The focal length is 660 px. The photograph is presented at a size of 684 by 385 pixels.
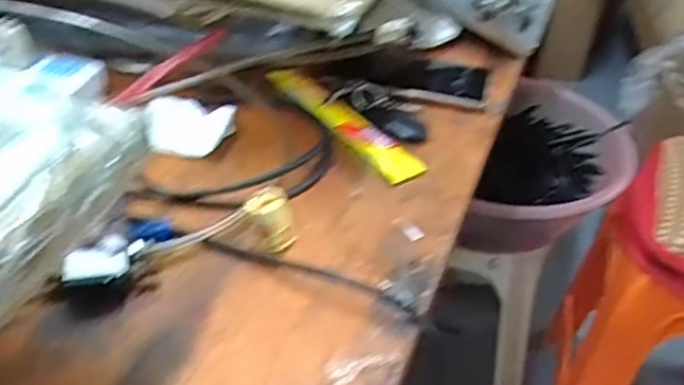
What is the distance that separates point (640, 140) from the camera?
4.419 ft

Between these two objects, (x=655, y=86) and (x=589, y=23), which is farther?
(x=589, y=23)

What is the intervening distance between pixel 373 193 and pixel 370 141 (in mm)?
63

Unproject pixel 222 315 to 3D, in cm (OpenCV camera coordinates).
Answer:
(-7.5, 7.8, 41.5)

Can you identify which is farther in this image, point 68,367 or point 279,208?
point 279,208

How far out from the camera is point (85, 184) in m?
0.291

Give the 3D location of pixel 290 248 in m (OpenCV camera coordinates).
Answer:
(-0.036, 0.039, 0.467)

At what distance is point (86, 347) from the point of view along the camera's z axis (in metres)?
0.394

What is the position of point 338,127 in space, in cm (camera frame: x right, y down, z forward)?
(-0.3, -5.8, 58.7)

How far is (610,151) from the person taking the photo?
3.058 feet

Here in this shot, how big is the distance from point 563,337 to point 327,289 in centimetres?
86.5

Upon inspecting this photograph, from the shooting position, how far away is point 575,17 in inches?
80.35

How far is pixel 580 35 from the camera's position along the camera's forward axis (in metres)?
2.080

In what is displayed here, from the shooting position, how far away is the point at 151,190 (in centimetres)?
51.2

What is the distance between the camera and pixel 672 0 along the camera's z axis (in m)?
2.304

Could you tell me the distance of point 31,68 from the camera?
593mm

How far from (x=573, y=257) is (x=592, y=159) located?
0.552m

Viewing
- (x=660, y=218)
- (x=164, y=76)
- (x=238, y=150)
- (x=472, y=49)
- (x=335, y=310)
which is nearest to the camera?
(x=335, y=310)

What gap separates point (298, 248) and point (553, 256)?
114.4 cm

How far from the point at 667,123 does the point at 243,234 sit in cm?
112.1

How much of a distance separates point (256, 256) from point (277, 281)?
31 mm

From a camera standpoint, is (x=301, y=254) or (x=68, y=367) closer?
(x=68, y=367)

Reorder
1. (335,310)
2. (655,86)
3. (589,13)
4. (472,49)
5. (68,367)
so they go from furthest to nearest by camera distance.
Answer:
1. (589,13)
2. (655,86)
3. (472,49)
4. (335,310)
5. (68,367)
